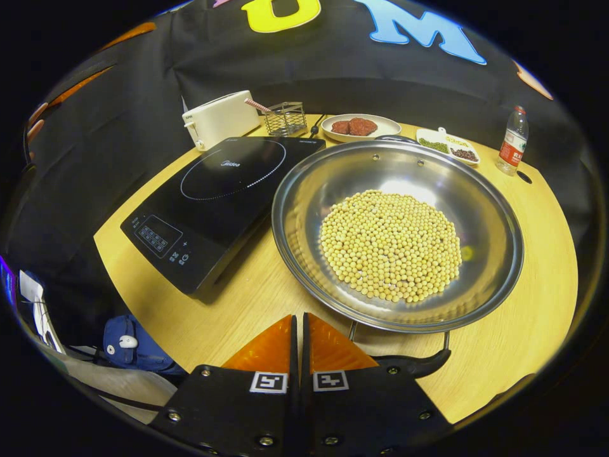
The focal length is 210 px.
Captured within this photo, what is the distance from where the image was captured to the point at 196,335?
0.173 m

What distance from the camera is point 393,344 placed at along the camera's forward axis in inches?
6.04

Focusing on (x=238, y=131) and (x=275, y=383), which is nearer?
(x=275, y=383)

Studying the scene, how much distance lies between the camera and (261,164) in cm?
30.4

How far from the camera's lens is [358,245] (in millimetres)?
222

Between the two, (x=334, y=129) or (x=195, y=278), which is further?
(x=334, y=129)

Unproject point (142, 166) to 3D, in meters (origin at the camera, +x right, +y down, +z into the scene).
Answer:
(-0.704, -0.316, 0.649)

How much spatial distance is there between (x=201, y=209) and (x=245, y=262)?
98mm

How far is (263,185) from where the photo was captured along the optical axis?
263mm

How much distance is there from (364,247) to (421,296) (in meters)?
0.088

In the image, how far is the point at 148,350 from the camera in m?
0.438

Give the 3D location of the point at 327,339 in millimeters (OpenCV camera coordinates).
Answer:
(14, 73, 103)

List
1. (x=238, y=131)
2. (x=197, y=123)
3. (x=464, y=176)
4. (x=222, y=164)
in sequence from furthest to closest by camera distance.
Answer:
(x=238, y=131) → (x=197, y=123) → (x=222, y=164) → (x=464, y=176)

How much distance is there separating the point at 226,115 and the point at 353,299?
21.93 inches

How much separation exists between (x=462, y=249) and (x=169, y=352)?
0.375 metres

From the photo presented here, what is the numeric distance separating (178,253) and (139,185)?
783 mm

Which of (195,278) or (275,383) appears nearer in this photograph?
(275,383)

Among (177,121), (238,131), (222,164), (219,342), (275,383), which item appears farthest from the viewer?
(177,121)

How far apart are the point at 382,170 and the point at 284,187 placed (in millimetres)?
153

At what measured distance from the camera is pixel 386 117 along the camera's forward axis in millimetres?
519

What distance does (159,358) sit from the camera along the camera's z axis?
429mm

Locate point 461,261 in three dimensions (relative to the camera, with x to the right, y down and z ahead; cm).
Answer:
(18.4, 4.2, 18.5)

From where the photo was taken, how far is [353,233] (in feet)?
0.765
